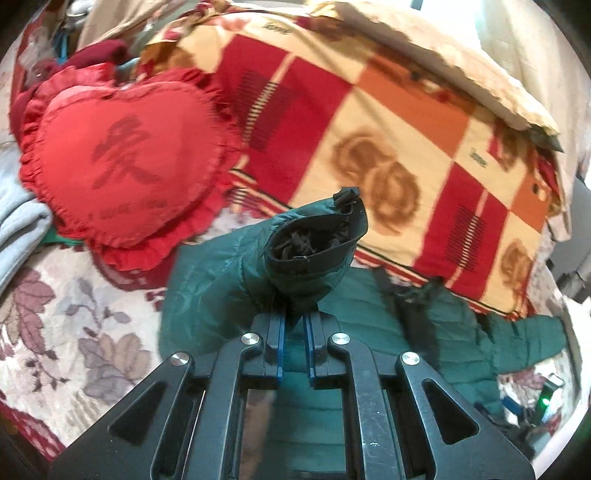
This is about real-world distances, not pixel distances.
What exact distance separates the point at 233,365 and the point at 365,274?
0.38m

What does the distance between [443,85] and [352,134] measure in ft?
0.83

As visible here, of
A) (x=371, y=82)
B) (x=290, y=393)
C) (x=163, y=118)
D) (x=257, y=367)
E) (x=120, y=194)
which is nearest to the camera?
(x=257, y=367)

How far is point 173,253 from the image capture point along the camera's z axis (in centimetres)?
37.1

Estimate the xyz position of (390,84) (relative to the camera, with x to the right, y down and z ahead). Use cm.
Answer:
(18.8, -30.4, 33.2)

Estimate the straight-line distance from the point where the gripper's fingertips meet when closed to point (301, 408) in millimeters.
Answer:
172

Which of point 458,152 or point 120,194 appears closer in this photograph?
point 120,194

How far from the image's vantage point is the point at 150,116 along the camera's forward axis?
0.28 m

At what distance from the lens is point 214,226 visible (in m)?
0.41

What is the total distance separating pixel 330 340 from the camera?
0.252 feet

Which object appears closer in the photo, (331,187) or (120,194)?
(120,194)

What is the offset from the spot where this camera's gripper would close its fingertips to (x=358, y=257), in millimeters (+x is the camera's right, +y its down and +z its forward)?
(124, -6, 287)

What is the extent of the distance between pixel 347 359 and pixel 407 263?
15.97 inches

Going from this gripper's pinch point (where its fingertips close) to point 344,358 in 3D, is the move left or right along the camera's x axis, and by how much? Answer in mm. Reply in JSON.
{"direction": "right", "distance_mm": 18}

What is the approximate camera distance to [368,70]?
12.79 inches

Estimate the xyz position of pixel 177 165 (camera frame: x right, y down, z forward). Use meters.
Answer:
(-0.188, -0.125, 0.322)

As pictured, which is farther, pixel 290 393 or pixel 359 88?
pixel 359 88

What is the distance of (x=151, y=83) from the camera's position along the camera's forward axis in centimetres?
28.9

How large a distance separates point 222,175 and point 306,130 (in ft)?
0.56

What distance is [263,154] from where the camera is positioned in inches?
14.79

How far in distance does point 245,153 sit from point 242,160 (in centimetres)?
1.6

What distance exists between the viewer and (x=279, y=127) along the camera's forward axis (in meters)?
0.37

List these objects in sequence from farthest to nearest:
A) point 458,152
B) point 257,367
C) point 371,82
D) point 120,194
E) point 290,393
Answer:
point 458,152 → point 371,82 → point 120,194 → point 290,393 → point 257,367

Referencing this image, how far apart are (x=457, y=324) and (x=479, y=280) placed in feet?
0.51

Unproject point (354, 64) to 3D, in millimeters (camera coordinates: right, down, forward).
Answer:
(118, -338, 323)

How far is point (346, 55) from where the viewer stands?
317 millimetres

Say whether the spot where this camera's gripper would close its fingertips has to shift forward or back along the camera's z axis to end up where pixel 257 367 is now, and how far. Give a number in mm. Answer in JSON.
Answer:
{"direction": "back", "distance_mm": 63}
